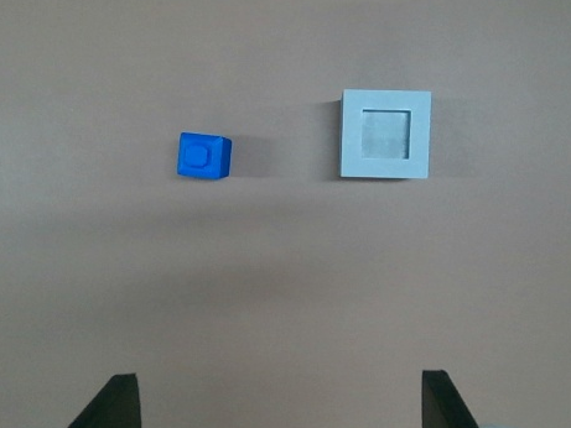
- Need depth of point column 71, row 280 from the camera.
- Approximately 0.608 metres
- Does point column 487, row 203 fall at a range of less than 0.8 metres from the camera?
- Yes
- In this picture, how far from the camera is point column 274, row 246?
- Approximately 0.585 metres
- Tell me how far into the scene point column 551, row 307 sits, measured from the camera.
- Approximately 0.568 metres
